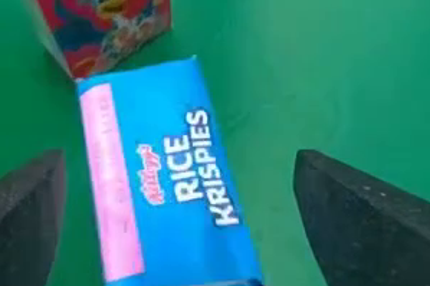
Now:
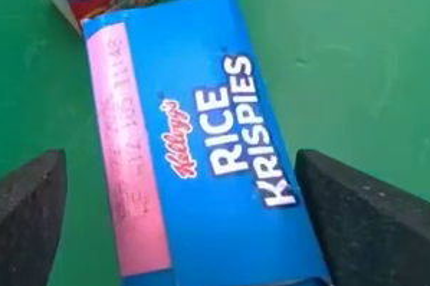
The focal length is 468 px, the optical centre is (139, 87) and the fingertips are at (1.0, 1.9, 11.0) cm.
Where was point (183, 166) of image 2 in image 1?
[154, 195]
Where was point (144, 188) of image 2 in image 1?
[124, 213]
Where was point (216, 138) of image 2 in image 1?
[179, 174]
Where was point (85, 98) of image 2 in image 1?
[79, 135]
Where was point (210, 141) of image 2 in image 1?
[175, 176]
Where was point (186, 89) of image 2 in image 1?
[157, 136]
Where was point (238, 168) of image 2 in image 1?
[195, 197]
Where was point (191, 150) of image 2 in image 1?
[160, 183]
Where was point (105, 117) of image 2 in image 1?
[94, 157]
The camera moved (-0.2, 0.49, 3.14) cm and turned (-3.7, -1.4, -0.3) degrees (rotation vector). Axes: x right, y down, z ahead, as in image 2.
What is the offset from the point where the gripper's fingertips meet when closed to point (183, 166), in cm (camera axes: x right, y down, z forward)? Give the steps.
In image 1: (154, 195)
Lens distortion: small
With the camera's turn undone = (154, 195) rotated by (3.7, 1.4, 0.3) degrees = (165, 164)
Parallax in x = 165 - 183 = -18 px
Pixels from centre = 165 - 139 = 26 px
Depth = (focal length * move right - pixels from centre * move ahead) / parallax = (468 * (-0.2) - 26 * 3.14) / (-18) = (-93.6 - 81.64) / (-18) = -175.24 / (-18) = 9.7 cm
Right of the camera = (x - centre x) * depth / focal length = (183 - 139) * 9.7 / 468 = 0.9 cm
Down from the camera = (y - centre y) * depth / focal length = (166 - 87) * 9.7 / 468 = 1.6 cm
From the fingertips = (right, down, depth) - fingertips = (0.9, 1.6, 9.7) - (1.0, 1.9, 11.0) = (-0.1, -0.3, -1.3) cm
Would the fingertips close on that exact spot? yes
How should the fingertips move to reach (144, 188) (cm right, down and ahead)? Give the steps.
In image 1: (124, 213)
Lens distortion: small
With the camera's turn undone = (124, 213) rotated by (3.7, 1.4, 0.3) degrees = (135, 181)
Parallax in x = 135 - 144 = -9 px, too small to triangulate
Depth by eye ~ 9.3 cm
Right of the camera = (x - centre x) * depth / focal length = (144 - 139) * 9.3 / 468 = 0.1 cm
Down from the camera = (y - centre y) * depth / focal length = (188 - 87) * 9.3 / 468 = 2.0 cm
From the fingertips = (right, down, depth) - fingertips = (0.1, 2.0, 9.3) - (1.0, 1.9, 11.0) = (-0.9, 0.1, -1.7) cm
Would the fingertips close on that exact spot? yes
